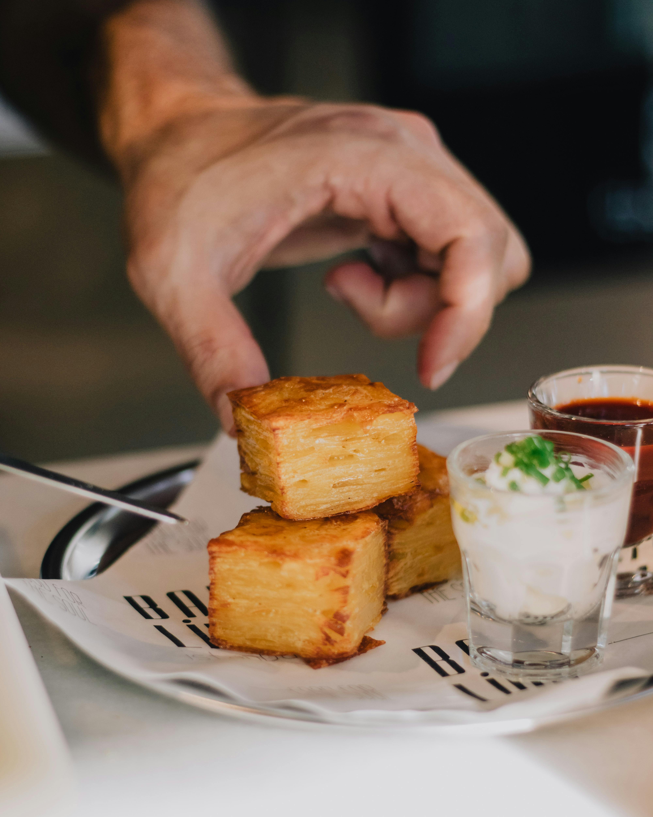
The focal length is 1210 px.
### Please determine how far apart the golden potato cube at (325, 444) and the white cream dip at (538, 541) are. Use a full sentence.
The distance from the golden potato cube at (325, 444) to the white cream dip at (538, 541) is 0.066 meters.

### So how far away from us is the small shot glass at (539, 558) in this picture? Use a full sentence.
The small shot glass at (539, 558) lies at roughly 0.310 meters from the camera.

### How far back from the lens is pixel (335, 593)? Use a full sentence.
Pixel (335, 593) lies at roughly 0.319 meters from the camera.

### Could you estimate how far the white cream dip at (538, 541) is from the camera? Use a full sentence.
The white cream dip at (538, 541) has a depth from the camera of 0.308 meters.

